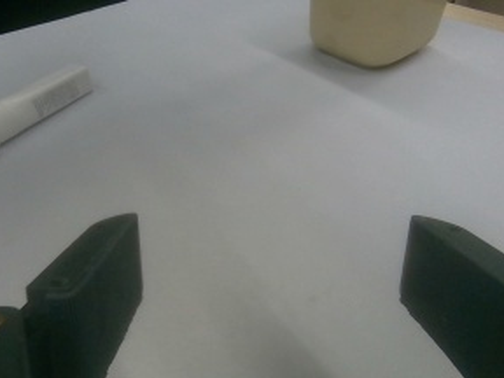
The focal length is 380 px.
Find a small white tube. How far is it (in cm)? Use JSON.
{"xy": [28, 104], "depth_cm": 26.2}
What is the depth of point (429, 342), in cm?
14.5
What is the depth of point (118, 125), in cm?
26.6
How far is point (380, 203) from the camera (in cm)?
19.7
